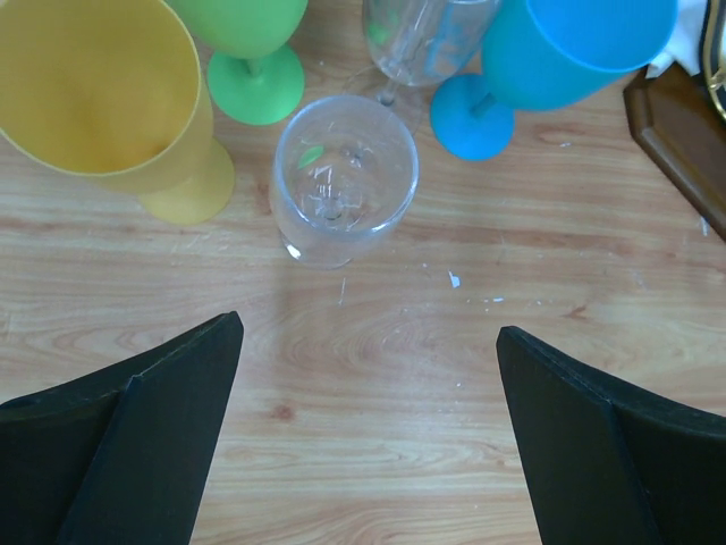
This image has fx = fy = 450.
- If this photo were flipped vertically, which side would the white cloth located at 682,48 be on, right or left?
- right
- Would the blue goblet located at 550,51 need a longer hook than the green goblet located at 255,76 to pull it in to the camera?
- no
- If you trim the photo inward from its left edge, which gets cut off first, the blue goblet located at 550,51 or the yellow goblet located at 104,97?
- the yellow goblet
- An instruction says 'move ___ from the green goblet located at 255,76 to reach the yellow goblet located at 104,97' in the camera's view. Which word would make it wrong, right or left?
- right
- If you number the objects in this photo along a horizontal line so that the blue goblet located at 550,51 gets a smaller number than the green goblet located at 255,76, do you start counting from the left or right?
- right
